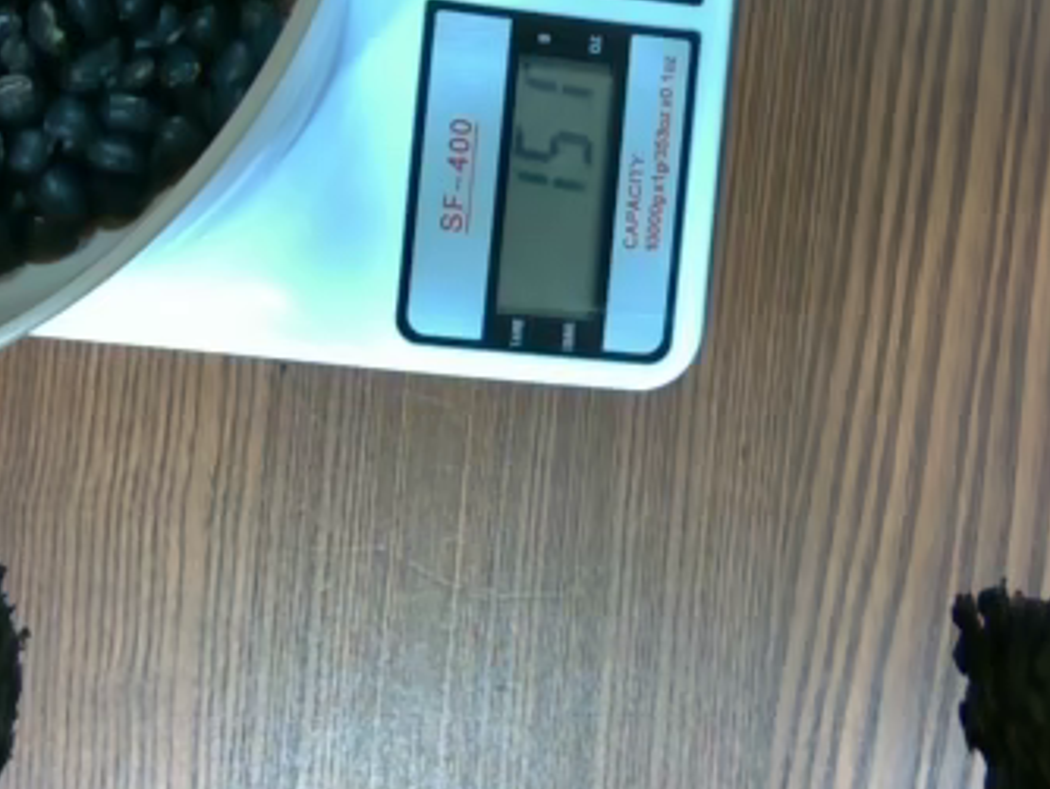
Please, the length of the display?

51 mm

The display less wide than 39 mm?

yes

